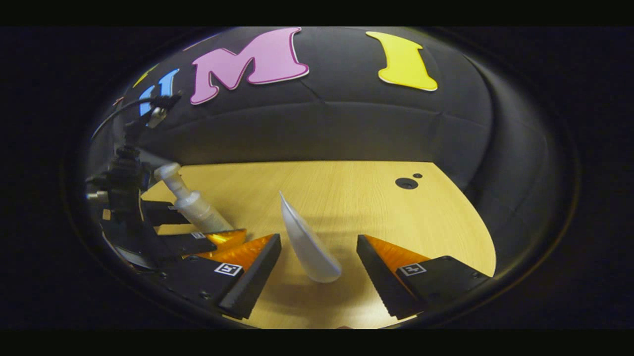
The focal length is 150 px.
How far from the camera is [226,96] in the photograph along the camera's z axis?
28.4 cm

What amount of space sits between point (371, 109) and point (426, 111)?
17.8 centimetres

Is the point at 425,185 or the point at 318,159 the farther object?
the point at 318,159

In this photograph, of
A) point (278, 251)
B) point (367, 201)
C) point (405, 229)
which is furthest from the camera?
point (367, 201)

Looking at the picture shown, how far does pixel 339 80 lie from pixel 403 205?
0.348 m

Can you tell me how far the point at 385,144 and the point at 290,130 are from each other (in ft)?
0.896

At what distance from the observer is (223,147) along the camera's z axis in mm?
438

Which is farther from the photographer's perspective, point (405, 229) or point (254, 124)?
point (254, 124)

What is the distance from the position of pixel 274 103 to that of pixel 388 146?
1.143 ft

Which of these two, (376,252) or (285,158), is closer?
(376,252)

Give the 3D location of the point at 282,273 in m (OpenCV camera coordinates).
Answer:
(-0.045, 0.119, 0.156)

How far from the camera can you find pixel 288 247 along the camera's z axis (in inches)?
7.59

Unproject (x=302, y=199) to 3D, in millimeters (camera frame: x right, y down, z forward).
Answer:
(-29, 21, 288)

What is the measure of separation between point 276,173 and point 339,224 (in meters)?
0.246

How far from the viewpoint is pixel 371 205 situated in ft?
0.836

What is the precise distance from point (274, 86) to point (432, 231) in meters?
0.491

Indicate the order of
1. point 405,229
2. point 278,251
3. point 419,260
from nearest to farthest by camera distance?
point 419,260 < point 278,251 < point 405,229

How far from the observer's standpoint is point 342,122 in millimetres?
352

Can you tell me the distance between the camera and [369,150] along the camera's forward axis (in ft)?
1.338

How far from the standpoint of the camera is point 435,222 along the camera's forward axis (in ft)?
0.613

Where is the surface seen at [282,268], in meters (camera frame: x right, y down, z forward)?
(-0.045, 0.115, 0.162)

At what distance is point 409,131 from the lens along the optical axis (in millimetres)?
331

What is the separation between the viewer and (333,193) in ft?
0.964
